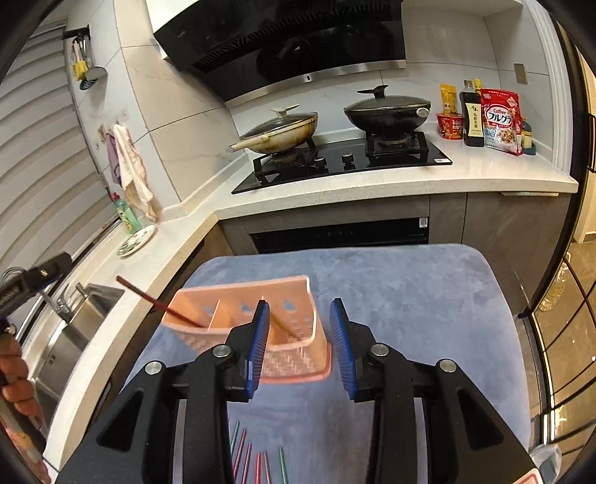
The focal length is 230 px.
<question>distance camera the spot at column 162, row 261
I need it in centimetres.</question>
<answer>56.4 centimeters</answer>
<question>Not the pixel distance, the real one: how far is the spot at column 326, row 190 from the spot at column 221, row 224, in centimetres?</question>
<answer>39.6 centimeters</answer>
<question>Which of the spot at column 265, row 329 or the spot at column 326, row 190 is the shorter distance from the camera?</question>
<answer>The spot at column 265, row 329</answer>
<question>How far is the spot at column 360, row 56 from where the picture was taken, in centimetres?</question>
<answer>68.5 centimeters</answer>
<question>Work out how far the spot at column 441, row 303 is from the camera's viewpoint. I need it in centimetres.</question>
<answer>31.5 centimeters</answer>
